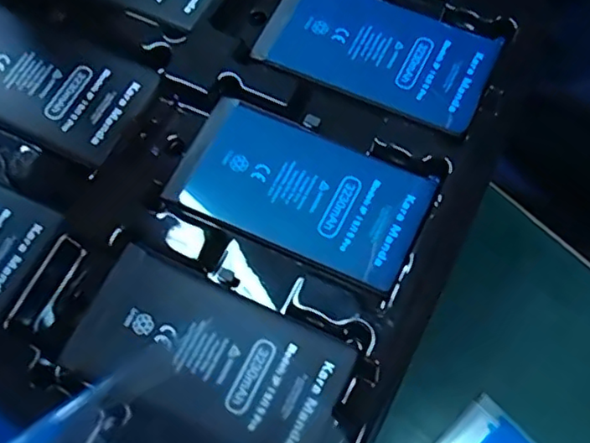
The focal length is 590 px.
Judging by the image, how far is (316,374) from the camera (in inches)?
7.12

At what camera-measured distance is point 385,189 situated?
0.201m

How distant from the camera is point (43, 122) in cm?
22.8

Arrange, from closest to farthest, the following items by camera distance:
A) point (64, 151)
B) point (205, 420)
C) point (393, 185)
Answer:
1. point (205, 420)
2. point (393, 185)
3. point (64, 151)

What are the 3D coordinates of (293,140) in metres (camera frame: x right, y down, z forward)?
(0.000, -0.028, 0.213)

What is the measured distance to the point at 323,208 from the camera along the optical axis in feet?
0.662

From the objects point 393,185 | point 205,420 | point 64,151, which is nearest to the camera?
point 205,420

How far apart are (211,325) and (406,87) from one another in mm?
109

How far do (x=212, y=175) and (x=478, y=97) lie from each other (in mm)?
99

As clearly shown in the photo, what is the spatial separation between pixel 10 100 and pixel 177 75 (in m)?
0.062

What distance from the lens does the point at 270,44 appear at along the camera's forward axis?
0.231m

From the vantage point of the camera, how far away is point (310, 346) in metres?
0.185

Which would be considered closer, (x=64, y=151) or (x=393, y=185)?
(x=393, y=185)

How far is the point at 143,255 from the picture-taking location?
20.3 centimetres

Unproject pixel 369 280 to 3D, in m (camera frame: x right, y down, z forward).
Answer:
(0.024, 0.019, 0.191)

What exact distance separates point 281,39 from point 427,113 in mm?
63

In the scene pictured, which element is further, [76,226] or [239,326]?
[76,226]

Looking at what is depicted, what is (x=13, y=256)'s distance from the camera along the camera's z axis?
20.8cm

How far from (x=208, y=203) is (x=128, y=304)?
42 mm

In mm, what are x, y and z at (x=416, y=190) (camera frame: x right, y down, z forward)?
(42, -11, 199)

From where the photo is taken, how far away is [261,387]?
182 millimetres

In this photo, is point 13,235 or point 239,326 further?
point 13,235

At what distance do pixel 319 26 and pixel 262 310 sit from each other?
11.1 centimetres
